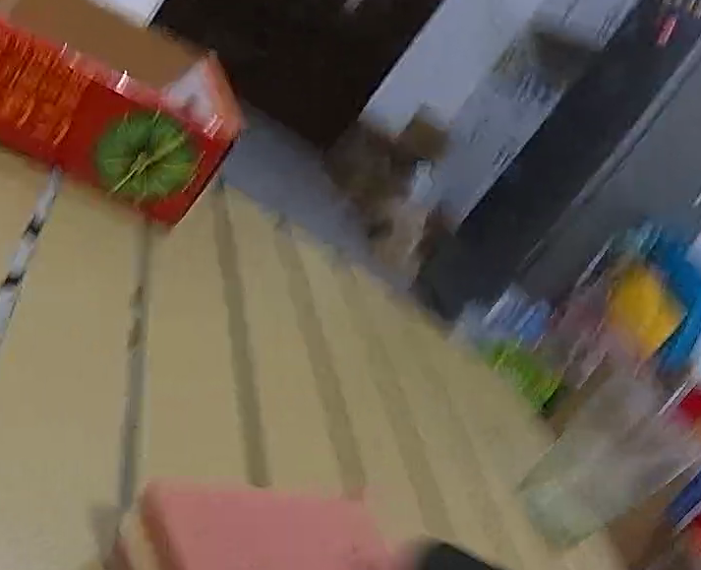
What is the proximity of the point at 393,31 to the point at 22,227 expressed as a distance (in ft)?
12.805

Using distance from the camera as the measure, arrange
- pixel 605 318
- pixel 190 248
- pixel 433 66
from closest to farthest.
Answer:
pixel 190 248 < pixel 605 318 < pixel 433 66

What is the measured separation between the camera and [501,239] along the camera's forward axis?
108.44 inches

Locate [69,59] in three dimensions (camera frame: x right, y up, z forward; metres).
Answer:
(-0.146, 0.130, 0.373)

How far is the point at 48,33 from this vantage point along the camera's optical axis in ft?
1.848

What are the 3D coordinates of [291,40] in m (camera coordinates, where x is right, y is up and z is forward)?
(-0.264, 1.339, 3.882)

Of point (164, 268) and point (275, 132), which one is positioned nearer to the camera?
point (164, 268)

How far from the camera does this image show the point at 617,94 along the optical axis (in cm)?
258.6

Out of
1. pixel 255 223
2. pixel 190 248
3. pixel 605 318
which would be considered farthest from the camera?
pixel 605 318

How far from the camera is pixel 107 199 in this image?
41.6 centimetres

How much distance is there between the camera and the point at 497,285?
262.0 centimetres

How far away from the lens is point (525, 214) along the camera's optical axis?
2706 millimetres

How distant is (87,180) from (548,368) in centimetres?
215.7

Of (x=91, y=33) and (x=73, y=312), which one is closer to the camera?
(x=73, y=312)

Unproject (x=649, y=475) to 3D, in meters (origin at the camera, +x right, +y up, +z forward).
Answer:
(0.208, -0.117, 0.460)

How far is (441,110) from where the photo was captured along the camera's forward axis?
4191 millimetres

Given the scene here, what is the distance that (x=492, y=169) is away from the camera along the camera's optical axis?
3.600m

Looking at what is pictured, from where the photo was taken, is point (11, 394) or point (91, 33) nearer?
point (11, 394)

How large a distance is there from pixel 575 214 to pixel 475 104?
5.621ft

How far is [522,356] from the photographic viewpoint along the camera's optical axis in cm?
232.4

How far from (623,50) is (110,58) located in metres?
2.556

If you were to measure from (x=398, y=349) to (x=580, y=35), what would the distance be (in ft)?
11.234

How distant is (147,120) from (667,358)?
229.9 cm
